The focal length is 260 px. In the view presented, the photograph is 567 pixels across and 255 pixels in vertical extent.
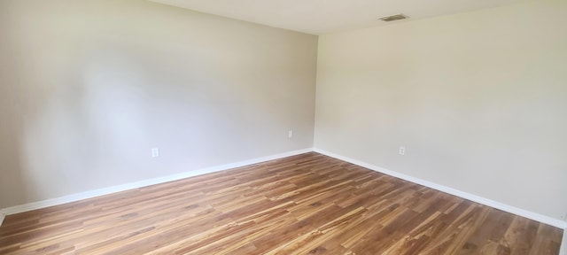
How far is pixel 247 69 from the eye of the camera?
12.1 ft

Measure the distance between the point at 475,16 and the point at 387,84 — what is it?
1.18m

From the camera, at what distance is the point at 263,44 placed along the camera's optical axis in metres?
3.79

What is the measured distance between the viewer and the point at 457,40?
9.50 ft

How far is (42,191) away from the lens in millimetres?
2488

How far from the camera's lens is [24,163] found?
238 cm

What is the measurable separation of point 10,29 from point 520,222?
485 cm

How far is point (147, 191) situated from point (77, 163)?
0.71 m

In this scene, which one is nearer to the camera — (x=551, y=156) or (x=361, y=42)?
(x=551, y=156)

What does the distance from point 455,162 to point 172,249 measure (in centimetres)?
307

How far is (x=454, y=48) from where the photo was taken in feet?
9.59

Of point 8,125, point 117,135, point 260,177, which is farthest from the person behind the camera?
point 260,177

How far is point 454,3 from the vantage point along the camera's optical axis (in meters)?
2.52

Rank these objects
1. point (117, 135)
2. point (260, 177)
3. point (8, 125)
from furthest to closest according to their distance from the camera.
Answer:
point (260, 177)
point (117, 135)
point (8, 125)

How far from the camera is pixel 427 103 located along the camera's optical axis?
3221mm

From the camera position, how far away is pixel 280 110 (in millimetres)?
4203

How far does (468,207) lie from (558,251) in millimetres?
734

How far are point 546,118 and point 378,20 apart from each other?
1.95 m

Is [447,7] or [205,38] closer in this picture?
[447,7]

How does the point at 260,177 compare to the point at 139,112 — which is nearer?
the point at 139,112

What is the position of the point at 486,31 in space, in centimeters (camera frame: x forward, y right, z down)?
(269, 208, -98)

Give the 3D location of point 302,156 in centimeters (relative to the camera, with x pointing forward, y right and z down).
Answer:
(451, 33, 49)

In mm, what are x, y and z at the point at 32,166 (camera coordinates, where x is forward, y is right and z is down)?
(2416, -2311, 363)
